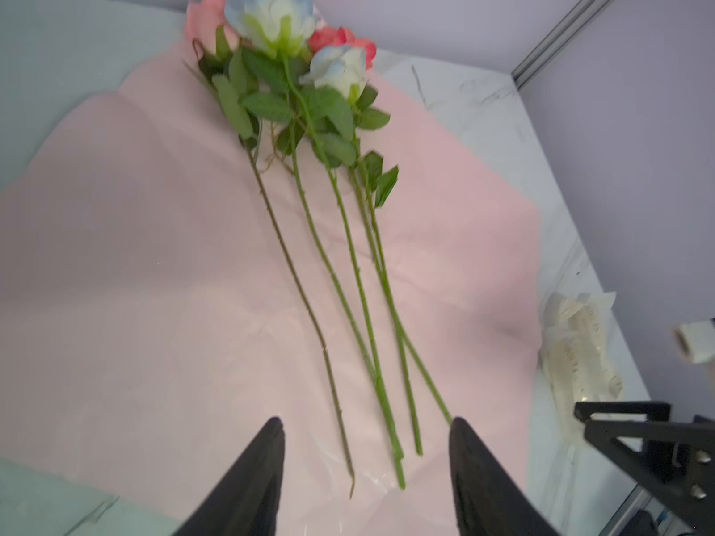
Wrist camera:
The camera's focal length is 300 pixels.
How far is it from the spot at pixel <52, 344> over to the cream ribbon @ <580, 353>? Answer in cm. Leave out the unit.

58.0

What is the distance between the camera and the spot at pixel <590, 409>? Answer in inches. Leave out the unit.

11.8

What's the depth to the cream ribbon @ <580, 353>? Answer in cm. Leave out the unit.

42.1

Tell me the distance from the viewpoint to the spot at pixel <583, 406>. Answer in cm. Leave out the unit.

30.4

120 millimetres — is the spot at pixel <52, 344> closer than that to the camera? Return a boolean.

false

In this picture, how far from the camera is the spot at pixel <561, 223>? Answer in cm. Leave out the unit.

54.5

